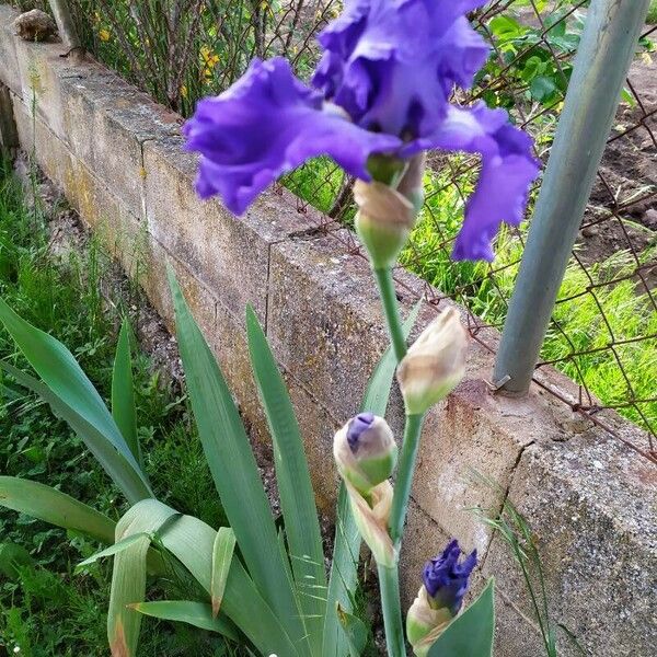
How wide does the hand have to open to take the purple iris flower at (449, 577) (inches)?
~0.8 in

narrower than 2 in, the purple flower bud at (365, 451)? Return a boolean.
true

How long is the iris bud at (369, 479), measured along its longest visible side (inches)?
~2.5 in

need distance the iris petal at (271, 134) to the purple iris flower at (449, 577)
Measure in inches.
~9.1 in

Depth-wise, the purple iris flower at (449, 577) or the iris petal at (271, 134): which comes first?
the iris petal

